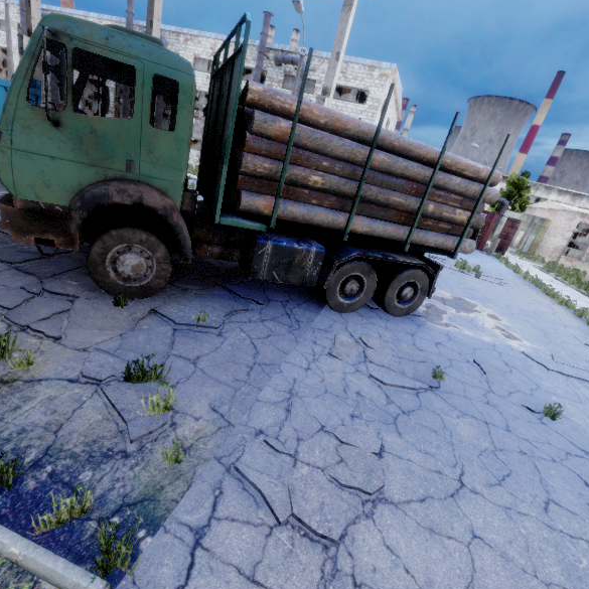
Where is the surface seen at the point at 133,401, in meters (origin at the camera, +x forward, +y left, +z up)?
(3.40, 1.73, -1.15)

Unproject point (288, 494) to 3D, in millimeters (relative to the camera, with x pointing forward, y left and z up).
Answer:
(2901, 58, -1815)

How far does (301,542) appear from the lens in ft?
8.50

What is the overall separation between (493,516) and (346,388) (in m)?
2.07

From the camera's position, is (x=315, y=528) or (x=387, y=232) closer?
(x=315, y=528)

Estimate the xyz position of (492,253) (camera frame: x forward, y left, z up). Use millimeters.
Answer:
(25797, -15557, 3232)

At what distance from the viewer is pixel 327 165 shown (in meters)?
5.57

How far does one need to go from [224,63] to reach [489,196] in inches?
230

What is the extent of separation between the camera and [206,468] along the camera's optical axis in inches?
117

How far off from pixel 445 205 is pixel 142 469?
269 inches

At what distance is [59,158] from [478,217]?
7.70 meters

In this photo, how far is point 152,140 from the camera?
451 centimetres

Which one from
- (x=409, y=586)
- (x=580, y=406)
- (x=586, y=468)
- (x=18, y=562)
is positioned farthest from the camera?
(x=580, y=406)

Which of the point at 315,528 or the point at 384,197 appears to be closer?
the point at 315,528

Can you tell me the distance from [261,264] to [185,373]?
2.42 meters

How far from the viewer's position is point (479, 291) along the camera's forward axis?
12.9 metres

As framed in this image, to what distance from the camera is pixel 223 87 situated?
220 inches

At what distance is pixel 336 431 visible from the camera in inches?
150

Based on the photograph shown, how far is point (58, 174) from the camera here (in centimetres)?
429

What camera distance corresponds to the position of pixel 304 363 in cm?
499

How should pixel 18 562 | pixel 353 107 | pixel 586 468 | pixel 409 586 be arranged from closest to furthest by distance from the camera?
1. pixel 18 562
2. pixel 409 586
3. pixel 586 468
4. pixel 353 107

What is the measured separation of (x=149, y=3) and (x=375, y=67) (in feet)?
63.5
